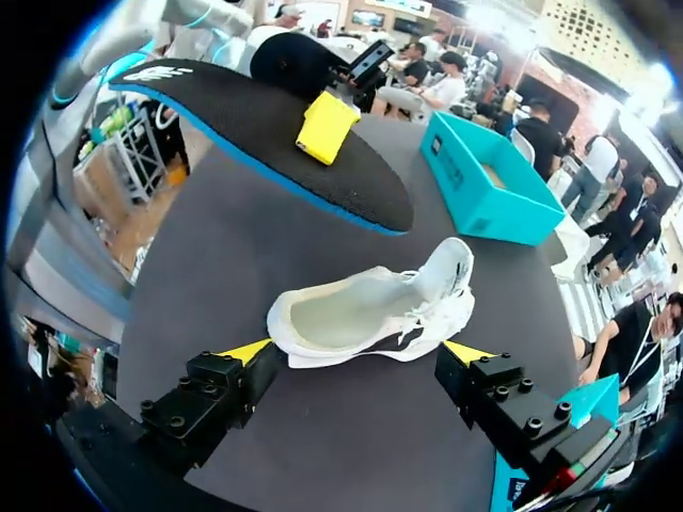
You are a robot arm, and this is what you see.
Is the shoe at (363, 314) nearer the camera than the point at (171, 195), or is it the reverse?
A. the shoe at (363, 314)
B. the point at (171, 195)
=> A
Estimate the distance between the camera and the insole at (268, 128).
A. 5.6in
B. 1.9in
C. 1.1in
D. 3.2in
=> D
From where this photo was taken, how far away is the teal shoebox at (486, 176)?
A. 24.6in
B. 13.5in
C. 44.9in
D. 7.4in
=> B
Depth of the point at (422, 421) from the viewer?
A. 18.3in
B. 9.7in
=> B
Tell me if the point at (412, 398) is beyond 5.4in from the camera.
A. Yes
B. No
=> A
